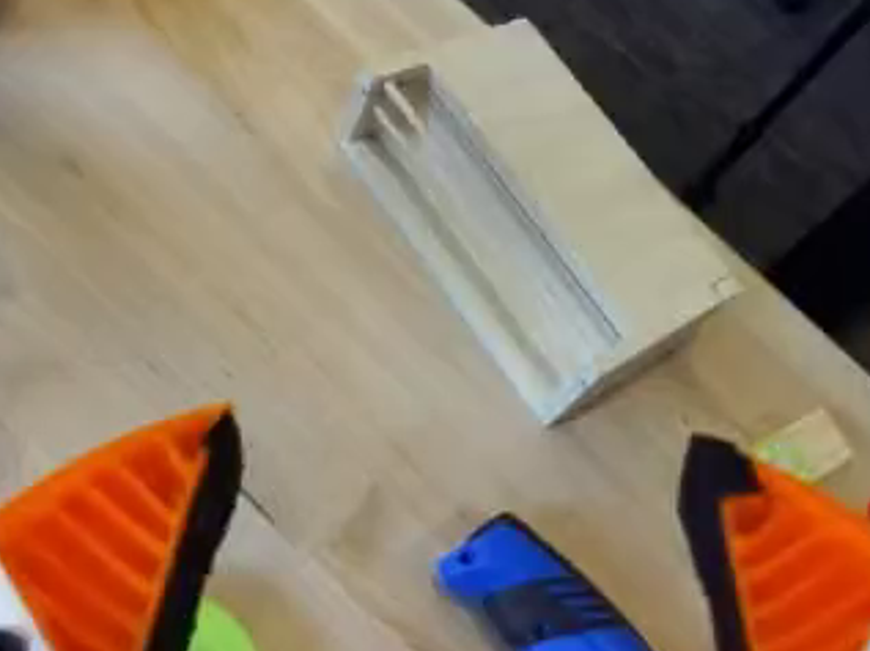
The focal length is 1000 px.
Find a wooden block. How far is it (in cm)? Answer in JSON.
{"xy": [577, 267], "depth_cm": 46.7}
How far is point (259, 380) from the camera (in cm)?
43.9
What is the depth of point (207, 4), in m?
0.524
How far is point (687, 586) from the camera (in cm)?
47.1
